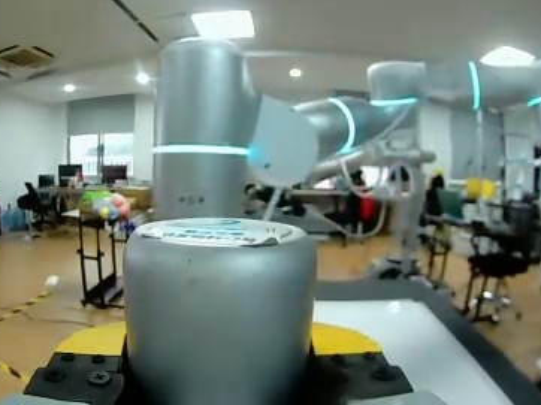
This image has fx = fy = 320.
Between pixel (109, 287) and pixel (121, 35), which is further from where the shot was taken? pixel (121, 35)
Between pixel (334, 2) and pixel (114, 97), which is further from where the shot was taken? pixel (114, 97)
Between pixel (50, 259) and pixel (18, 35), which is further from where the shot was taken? pixel (50, 259)
